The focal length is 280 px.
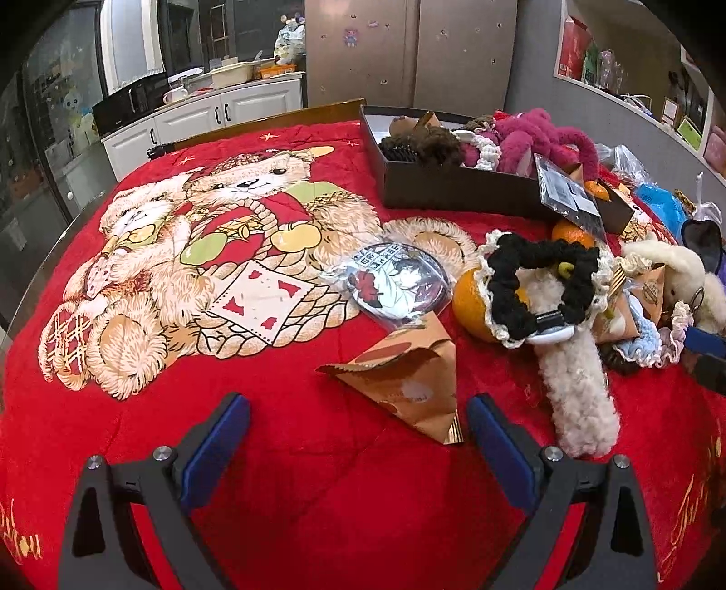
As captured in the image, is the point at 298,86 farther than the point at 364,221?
Yes

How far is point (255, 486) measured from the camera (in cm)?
8.8

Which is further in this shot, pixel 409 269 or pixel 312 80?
pixel 312 80

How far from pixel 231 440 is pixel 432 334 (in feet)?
0.271

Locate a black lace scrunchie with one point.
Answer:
(539, 282)

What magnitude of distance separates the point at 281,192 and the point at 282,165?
6.1cm

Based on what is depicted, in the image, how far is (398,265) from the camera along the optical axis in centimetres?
15.2

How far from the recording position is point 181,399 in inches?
4.22

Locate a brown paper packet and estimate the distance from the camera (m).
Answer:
(408, 386), 0.094 m

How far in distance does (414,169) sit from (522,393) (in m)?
0.156

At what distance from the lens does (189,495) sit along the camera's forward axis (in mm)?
54

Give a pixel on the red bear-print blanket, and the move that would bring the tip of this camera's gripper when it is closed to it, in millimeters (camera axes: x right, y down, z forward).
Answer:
(272, 454), offset (-33, 22, -33)

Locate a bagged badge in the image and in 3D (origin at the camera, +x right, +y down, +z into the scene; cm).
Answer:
(394, 282), at (2.0, -1.6, 14.5)

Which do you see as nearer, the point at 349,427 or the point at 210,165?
the point at 349,427

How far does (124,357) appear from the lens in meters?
0.116

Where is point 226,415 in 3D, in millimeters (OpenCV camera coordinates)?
(-48, 38, 89)

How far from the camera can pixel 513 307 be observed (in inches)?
3.84

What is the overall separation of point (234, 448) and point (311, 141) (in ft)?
1.131

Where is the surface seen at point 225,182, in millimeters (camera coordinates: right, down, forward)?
(-131, -130, 234)

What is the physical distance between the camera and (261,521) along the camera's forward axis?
79 mm

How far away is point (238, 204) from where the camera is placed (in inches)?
8.03

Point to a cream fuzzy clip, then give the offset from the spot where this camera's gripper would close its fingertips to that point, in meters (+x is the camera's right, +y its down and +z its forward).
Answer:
[576,390], offset (0.092, -0.002, -0.044)
